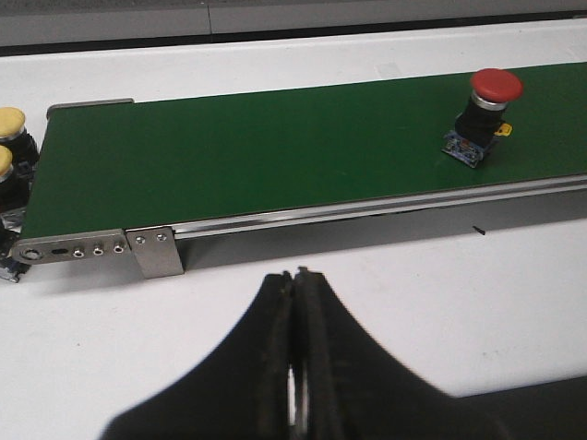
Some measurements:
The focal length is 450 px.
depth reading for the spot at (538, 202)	45.8 cm.
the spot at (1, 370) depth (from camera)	34.8 cm.
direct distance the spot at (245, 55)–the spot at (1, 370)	44.3 cm.
